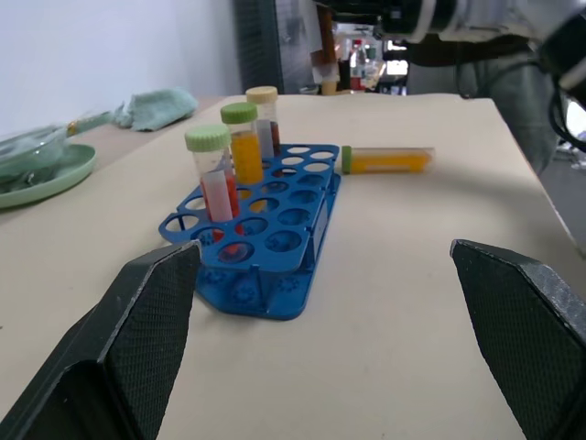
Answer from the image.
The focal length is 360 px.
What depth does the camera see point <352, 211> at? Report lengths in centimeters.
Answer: 39 cm
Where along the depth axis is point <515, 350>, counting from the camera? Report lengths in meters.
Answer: 0.07 m
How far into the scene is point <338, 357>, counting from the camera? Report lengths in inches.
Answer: 9 in
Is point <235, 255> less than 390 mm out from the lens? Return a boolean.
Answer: true
